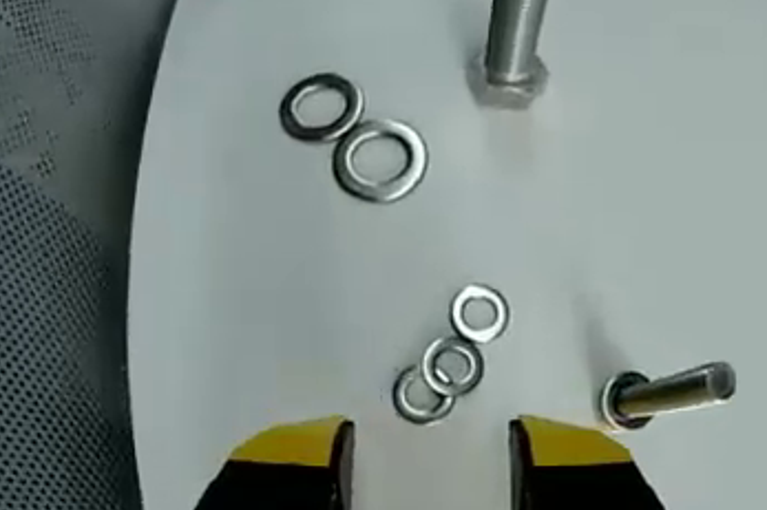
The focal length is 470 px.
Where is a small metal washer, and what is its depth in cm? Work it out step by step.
Position in the image: (478, 294)
Opposite edges: (479, 285), (479, 343)
Size in pixels = 343 − 285 = 58 px
Real size ≈ 1.9 cm
Depth = focal length × real size ÷ size in pixels = 470 × 1.9 ÷ 58 = 15.4 cm
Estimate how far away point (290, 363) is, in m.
0.147
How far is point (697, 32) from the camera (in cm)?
21.4
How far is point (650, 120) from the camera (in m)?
0.186
